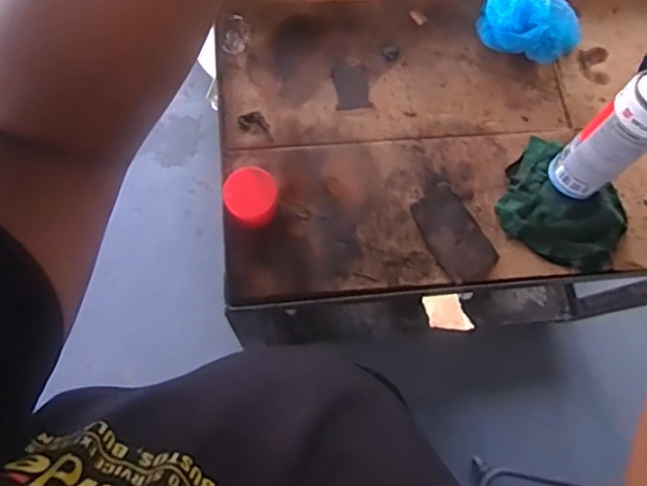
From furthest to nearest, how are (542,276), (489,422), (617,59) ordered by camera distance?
1. (489,422)
2. (617,59)
3. (542,276)

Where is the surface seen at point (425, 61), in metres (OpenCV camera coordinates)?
(0.142, -0.254, 0.831)

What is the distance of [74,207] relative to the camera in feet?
0.945

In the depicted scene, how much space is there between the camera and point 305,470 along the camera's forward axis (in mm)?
331

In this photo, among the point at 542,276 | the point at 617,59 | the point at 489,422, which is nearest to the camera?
the point at 542,276

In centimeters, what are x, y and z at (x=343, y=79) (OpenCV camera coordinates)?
(2.8, -22.7, 82.0)

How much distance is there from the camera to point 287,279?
2.502ft

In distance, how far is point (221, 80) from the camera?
0.807 meters

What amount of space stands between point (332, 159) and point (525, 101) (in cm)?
28.5

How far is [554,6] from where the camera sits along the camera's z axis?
0.834 m

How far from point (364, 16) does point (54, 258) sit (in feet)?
2.228

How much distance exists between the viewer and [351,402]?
452 millimetres

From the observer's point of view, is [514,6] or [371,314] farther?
[371,314]

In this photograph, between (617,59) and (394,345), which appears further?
(394,345)

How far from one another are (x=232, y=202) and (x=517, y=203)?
362mm

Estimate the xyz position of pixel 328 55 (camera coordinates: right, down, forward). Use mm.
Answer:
(7, -264, 827)

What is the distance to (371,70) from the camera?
828 millimetres

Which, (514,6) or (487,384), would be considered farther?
(487,384)

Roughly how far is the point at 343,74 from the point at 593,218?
371 mm

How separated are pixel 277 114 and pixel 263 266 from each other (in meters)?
0.207

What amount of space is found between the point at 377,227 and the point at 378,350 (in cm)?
84.7

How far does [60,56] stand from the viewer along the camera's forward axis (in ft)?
0.777

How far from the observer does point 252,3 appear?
0.829 m
